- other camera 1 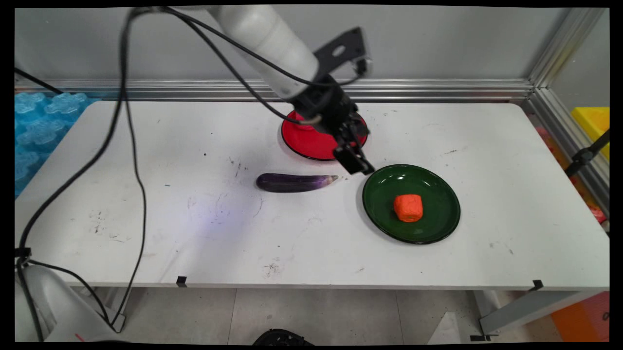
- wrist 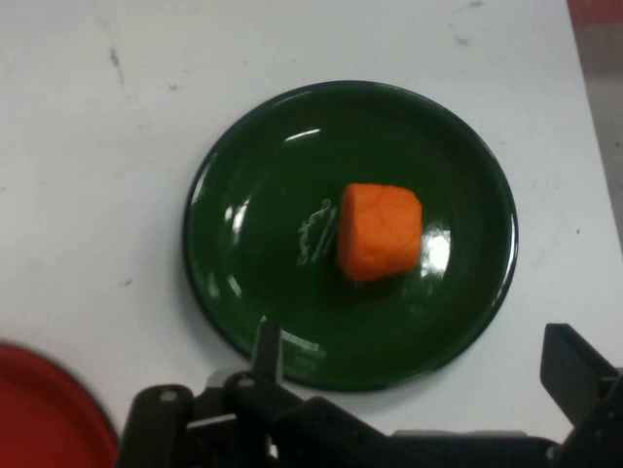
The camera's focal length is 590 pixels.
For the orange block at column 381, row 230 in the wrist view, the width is 56 mm.
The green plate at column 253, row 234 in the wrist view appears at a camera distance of 416 mm.
